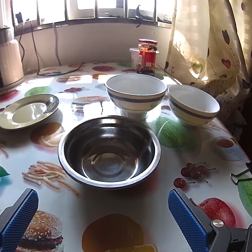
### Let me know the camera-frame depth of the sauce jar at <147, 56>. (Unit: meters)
0.491

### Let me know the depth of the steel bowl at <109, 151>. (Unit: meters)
0.230

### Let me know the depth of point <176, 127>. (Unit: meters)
0.302

